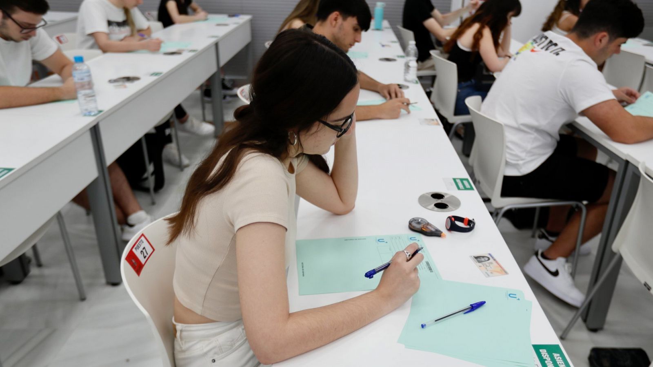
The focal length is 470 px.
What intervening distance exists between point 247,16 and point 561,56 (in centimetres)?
387

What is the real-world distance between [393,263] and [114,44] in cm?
275

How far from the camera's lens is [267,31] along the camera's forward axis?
17.8 ft

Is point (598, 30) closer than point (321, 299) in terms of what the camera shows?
No

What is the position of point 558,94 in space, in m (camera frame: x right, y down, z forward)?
(0.92, -0.35, 1.85)

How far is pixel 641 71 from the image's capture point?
10.4ft

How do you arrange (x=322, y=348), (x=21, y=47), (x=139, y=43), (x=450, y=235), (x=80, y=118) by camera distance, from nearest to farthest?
(x=322, y=348) → (x=450, y=235) → (x=80, y=118) → (x=21, y=47) → (x=139, y=43)

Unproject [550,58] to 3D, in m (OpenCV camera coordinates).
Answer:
(0.90, -0.50, 1.86)

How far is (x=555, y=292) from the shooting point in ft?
6.57

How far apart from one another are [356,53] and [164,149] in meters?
1.55

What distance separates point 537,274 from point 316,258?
4.58ft

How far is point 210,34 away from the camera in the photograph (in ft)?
12.7

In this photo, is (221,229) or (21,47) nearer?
(221,229)

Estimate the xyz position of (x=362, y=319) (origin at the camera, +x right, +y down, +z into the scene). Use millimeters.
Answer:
(67, 252, 867)

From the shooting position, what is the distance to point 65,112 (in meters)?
1.89

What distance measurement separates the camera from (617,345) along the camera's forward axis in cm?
181

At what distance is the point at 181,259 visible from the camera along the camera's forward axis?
99 cm

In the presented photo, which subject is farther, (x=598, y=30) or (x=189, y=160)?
(x=189, y=160)

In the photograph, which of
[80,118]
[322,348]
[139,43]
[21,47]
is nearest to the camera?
[322,348]

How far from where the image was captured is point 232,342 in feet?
3.31

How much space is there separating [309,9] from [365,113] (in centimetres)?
102

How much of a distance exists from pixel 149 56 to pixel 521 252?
2461 mm

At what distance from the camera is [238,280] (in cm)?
81
